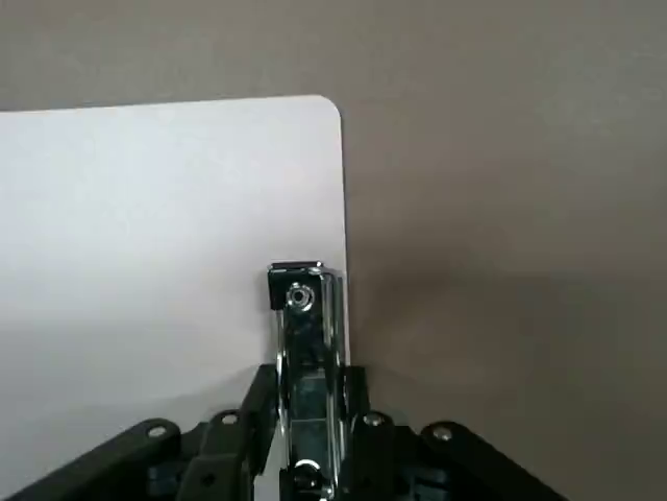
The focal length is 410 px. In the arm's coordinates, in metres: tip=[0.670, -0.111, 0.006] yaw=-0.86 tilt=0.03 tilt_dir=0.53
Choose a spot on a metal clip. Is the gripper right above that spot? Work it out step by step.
Metal clip: pixel (307, 338)
Where the gripper would land: (313, 387)
Gap right in the image ~ -0.001 m
Gap up in the image ~ 0.023 m
Image right, in the arm's axes = (cos(yaw), sin(yaw)) = (cos(-0.86), sin(-0.86)) = (0.652, -0.758)
Image up, in the arm's axes = (-sin(yaw), cos(yaw)) = (0.758, 0.652)
Move = gap right * image right + gap up * image up = -0.001 * (0.652, -0.758) + 0.023 * (0.758, 0.652) = (0.017, 0.016) m
New position = tip + move = (0.670, -0.111) + (0.017, 0.016) = (0.687, -0.095) m
Length of the move = sqrt(0.017**2 + 0.016**2) = 0.023 m
Lined up (within 0.02 m)? 0.023 >= 0.02, so no
